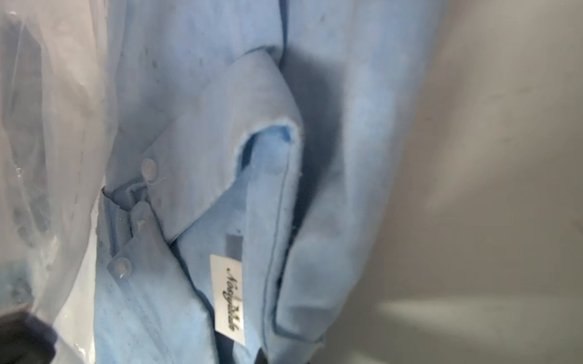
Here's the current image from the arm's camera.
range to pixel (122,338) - 0.147 meters
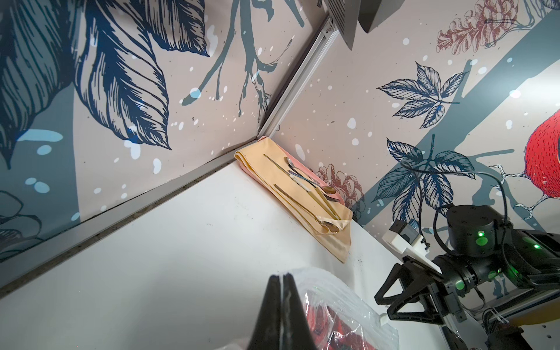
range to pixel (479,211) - 0.325 meters
